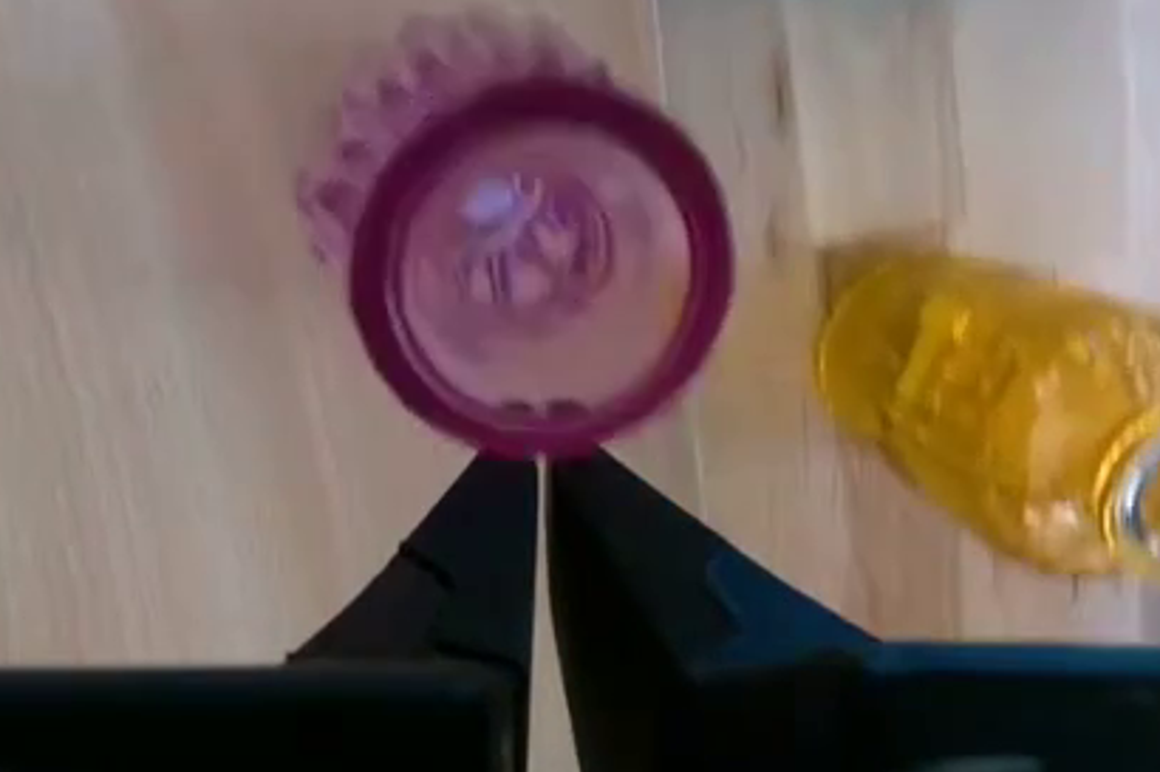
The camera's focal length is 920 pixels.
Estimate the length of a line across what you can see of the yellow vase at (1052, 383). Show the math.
Physical size ~ 6.1 cm
Edge pixels: (998, 552), (1084, 288)
Apparent size = sqrt((1084 - 998)**2 + (552 - 288)**2) = 278 px
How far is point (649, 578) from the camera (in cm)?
6.9
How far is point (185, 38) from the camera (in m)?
0.187
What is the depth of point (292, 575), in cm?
21.7
